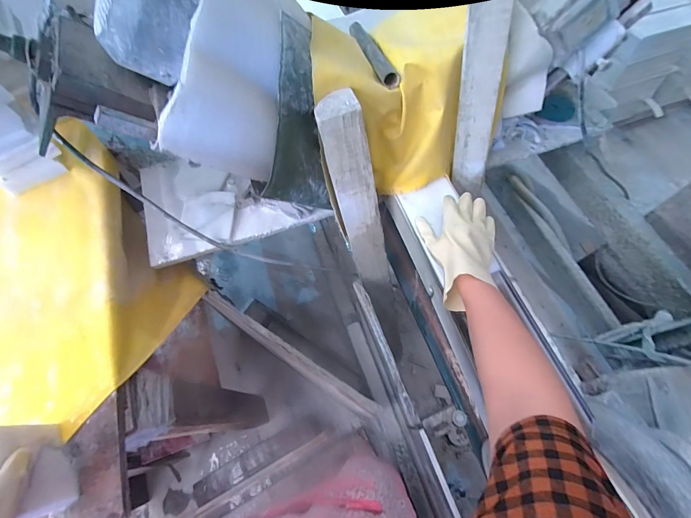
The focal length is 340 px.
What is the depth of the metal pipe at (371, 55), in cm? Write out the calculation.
Endpoints: (351, 24), (396, 87)
True size: about 13.8 cm
Size in pixels = sqrt((396 - 351)^2 + (87 - 24)^2) = 77 px
Depth = focal length * true size / size in pixels = 340 * 13.8 / 77 = 60.9 cm
